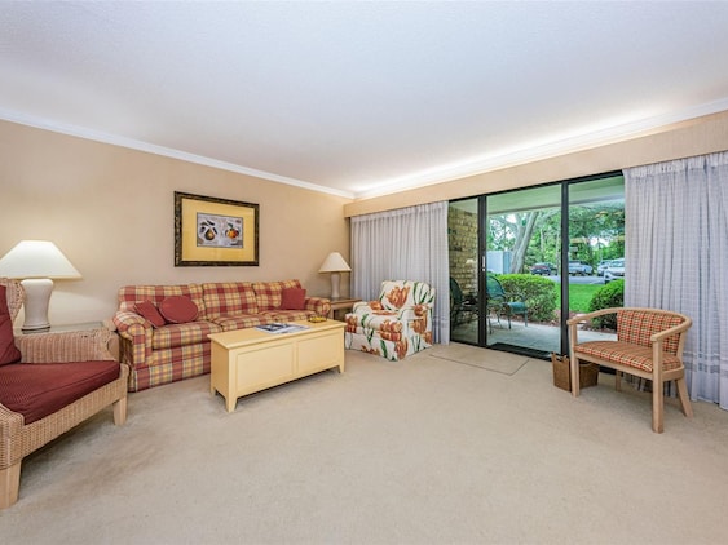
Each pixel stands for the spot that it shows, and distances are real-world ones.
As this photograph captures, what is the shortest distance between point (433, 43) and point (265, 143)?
2.28m

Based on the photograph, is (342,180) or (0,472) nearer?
(0,472)

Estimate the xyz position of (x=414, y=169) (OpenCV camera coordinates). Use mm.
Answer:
(752, -1488, 4468)

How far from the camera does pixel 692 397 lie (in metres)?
2.42

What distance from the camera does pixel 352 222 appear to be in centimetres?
573

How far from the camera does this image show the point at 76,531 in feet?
4.60

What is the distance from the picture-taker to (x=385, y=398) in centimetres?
263

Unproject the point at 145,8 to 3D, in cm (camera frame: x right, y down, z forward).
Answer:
(-117, -142, 176)

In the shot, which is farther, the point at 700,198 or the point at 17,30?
the point at 700,198

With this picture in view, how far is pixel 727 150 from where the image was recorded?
2258 millimetres

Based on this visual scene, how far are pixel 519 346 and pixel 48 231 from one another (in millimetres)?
5267

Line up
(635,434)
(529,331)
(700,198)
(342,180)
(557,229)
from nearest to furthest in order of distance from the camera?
(635,434)
(700,198)
(557,229)
(529,331)
(342,180)

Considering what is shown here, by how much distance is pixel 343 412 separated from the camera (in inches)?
94.3

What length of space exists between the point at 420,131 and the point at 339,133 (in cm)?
85

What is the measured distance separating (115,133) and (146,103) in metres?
1.03

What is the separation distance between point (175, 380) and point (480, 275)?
3674mm

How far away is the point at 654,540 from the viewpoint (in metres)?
1.19

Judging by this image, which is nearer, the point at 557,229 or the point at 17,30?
the point at 17,30

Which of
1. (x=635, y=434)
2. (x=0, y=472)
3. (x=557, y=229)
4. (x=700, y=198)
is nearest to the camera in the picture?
(x=0, y=472)

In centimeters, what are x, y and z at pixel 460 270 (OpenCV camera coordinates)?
(141, -3, 439)

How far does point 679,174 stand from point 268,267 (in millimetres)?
4785

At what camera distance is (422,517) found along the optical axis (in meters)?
1.38

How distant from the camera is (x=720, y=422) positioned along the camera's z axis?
2033 mm
